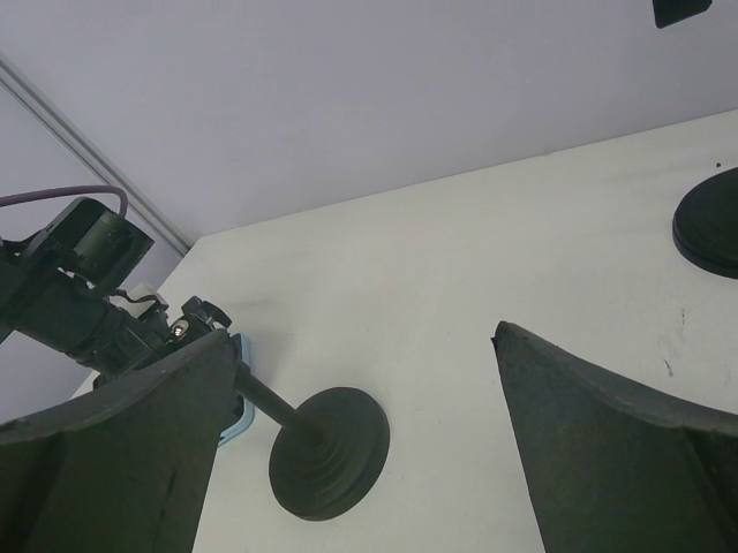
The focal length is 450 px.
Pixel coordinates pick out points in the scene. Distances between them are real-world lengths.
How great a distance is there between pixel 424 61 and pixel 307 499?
0.45 m

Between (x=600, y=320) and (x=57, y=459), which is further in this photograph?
(x=600, y=320)

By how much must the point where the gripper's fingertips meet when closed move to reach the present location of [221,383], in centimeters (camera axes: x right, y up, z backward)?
(-4.3, -1.3, 1.5)

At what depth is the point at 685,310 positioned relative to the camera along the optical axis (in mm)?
313

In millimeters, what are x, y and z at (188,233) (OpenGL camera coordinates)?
(-375, 102, -924)

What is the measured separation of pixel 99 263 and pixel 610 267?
1.392 feet

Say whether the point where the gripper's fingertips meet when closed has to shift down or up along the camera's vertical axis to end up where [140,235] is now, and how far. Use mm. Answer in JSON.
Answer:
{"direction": "up", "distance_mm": 60}

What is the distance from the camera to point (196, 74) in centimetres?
61.4

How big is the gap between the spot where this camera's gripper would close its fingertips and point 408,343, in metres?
0.28

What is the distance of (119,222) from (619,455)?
40.8cm

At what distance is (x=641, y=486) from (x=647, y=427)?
0.01 meters

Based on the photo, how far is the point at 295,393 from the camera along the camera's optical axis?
455mm

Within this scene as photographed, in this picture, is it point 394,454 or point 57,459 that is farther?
point 394,454

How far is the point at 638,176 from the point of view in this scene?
1.393 ft

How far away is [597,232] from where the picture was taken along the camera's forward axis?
1.322 ft

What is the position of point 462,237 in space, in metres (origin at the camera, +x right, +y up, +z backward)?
(0.101, 0.049, -0.493)

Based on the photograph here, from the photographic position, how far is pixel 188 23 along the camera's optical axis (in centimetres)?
55.9

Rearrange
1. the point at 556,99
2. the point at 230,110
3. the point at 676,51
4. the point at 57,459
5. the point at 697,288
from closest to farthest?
the point at 57,459
the point at 697,288
the point at 676,51
the point at 556,99
the point at 230,110

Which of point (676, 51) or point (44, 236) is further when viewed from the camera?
point (676, 51)

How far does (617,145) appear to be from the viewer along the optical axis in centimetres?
46.9

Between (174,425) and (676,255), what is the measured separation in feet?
1.24

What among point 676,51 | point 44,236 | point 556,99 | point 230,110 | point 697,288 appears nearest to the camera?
point 697,288

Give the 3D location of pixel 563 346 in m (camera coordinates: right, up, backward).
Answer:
(0.147, -0.049, -0.342)

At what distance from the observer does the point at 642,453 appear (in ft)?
0.23

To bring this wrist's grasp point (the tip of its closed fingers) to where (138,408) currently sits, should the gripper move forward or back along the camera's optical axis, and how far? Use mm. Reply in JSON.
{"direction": "back", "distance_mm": 62}

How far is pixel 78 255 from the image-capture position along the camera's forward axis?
1.187 ft

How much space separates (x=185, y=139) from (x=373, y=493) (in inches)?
24.58
